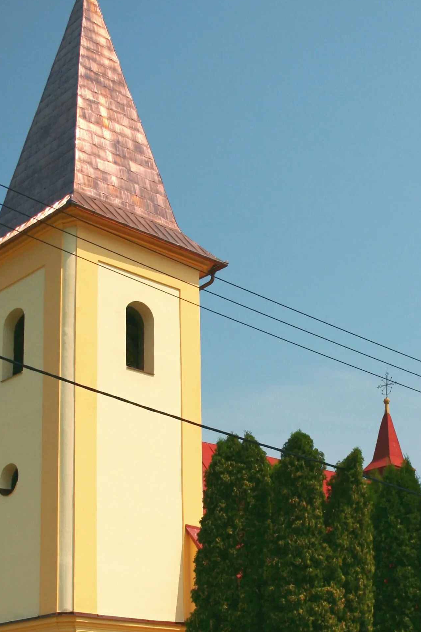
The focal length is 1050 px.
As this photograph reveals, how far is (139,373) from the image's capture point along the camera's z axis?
772 inches

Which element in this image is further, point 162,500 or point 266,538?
point 162,500

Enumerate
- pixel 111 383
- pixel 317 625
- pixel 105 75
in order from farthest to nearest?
pixel 105 75, pixel 111 383, pixel 317 625

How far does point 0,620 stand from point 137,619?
2.54 metres

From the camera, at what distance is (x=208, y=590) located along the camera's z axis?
54.6 ft

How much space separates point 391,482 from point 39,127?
1048 centimetres

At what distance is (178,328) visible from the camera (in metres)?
20.7

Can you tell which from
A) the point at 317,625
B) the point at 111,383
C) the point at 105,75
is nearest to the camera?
the point at 317,625

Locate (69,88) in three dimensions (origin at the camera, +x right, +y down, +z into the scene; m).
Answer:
(-2.92, -4.70, 22.21)

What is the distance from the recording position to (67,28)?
2380 centimetres

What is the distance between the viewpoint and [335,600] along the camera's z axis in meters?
15.8

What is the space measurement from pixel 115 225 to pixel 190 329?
260cm

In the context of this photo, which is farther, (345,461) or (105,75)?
(105,75)

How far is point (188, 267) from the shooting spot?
2125cm

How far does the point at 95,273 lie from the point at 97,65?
559 cm

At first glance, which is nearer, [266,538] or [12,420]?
[266,538]

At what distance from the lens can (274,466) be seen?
55.7ft

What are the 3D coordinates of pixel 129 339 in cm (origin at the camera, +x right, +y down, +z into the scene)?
(-155, 45, 2032)

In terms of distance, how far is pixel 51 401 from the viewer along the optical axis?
1849 centimetres

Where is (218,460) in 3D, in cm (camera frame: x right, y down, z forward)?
(13, 239, 1723)

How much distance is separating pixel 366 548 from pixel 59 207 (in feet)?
26.9

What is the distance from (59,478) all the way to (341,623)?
212 inches

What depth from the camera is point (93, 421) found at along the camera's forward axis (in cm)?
1839
